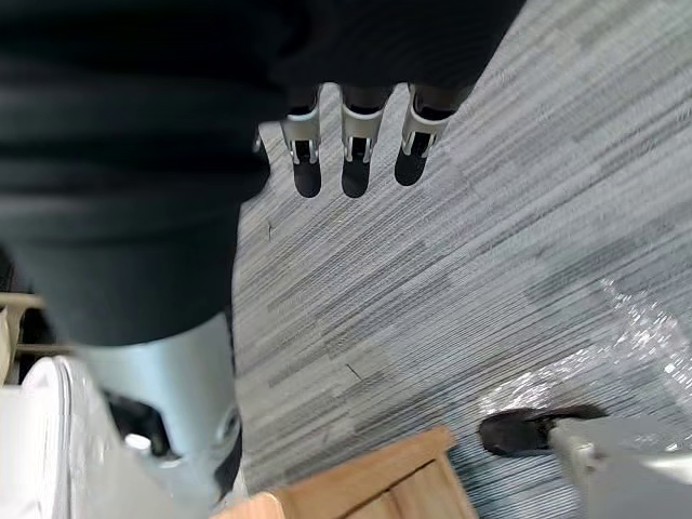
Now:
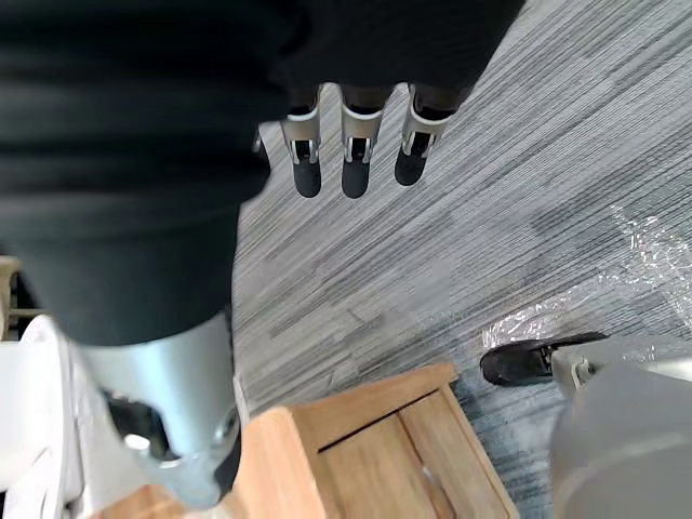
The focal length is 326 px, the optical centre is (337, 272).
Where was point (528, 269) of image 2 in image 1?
[522, 336]
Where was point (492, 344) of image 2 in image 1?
[489, 410]
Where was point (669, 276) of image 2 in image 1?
[660, 353]
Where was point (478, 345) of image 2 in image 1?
[475, 410]
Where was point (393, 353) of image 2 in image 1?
[390, 412]
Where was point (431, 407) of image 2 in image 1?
[426, 480]
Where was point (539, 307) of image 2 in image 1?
[534, 375]
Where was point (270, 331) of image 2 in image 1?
[270, 380]
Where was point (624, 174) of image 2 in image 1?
[612, 251]
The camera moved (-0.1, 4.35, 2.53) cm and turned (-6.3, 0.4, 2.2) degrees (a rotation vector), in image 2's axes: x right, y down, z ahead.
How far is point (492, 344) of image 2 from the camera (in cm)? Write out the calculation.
Match in image 1: (489, 410)
Lens distortion: small
Without the rotation = (489, 410) rotated by (6.3, -0.4, -2.2) degrees = (485, 364)
Shift in y = 364 - 344 = 20 px
Pixels from centre = 364 - 272 = 92 px
Depth = (focal length * move down - pixels from centre * move ahead) / shift = (326 * 4.35 - 92 * 2.53) / 20 = (1418.1 - 232.76) / 20 = 1185.34 / 20 = 59.3 cm
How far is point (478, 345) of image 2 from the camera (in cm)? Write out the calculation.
Match in image 1: (475, 410)
Lens distortion: small
Without the rotation = (475, 410) rotated by (6.3, -0.4, -2.2) degrees = (471, 364)
Shift in y = 364 - 345 = 19 px
Pixels from centre = 364 - 272 = 92 px
Depth = (focal length * move down - pixels from centre * move ahead) / shift = (326 * 4.35 - 92 * 2.53) / 19 = (1418.1 - 232.76) / 19 = 1185.34 / 19 = 62.4 cm
